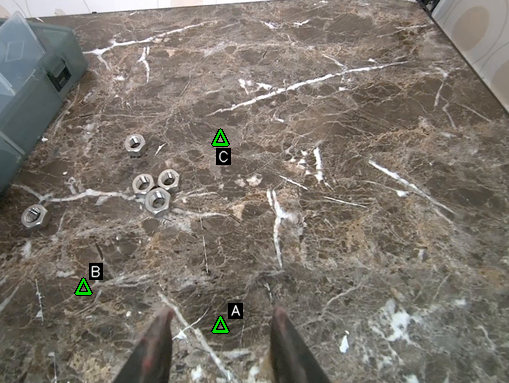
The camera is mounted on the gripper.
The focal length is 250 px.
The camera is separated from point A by 0.196 metres.
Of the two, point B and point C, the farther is point C.
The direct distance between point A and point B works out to 0.120 metres.
